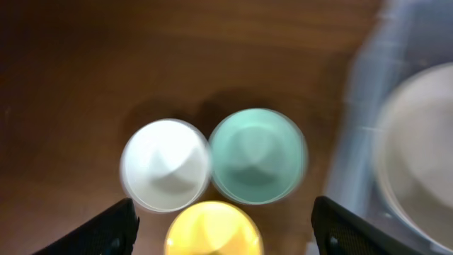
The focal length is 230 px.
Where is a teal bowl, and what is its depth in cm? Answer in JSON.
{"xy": [257, 141], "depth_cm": 34.1}
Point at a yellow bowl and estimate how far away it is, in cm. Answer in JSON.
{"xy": [213, 229], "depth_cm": 33.0}
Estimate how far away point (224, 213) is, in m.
0.33
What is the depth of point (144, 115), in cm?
36.8
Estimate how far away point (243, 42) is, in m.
0.37
